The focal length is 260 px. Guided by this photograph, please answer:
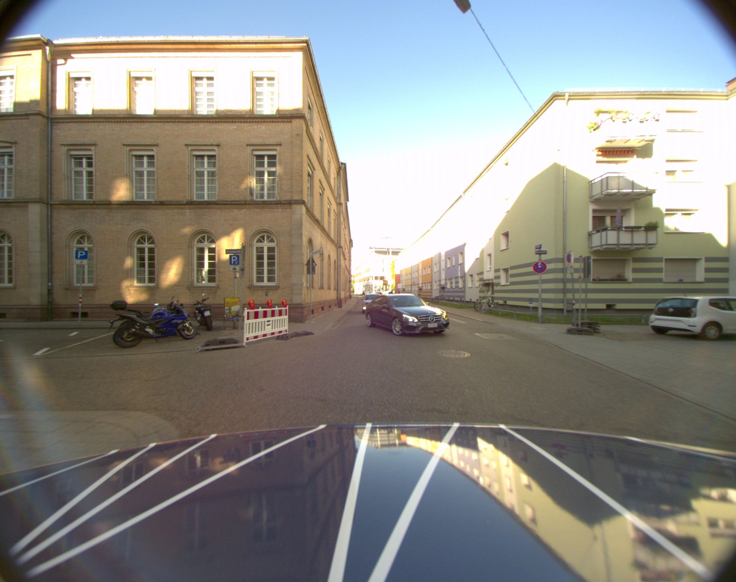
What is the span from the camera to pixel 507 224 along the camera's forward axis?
19.3m

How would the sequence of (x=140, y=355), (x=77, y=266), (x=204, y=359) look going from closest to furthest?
(x=204, y=359), (x=140, y=355), (x=77, y=266)

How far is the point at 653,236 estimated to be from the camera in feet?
42.9

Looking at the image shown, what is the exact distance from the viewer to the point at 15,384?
191 inches

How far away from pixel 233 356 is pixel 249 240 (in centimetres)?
756

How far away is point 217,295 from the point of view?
43.2 feet

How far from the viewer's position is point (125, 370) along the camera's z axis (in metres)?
5.64

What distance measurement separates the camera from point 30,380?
5061 millimetres

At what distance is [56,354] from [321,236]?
42.3ft

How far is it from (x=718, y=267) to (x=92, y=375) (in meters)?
26.5

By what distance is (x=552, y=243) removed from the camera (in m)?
14.4

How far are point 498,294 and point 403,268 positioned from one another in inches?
1870

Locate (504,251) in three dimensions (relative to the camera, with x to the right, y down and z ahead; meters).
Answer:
(10.31, -3.26, 19.79)

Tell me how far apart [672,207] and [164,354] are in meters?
24.2

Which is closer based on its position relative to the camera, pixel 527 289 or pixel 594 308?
pixel 594 308

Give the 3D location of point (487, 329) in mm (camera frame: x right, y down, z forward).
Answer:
(5249, 1587, 11483)

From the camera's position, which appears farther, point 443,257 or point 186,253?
point 443,257

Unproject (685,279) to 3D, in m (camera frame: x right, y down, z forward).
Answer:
(17.69, -0.81, 14.49)

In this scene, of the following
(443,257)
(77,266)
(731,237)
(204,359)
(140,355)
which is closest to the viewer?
(204,359)

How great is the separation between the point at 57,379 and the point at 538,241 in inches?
796

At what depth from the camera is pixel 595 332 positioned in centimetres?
988

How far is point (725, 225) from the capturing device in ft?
46.4

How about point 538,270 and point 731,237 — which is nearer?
point 538,270
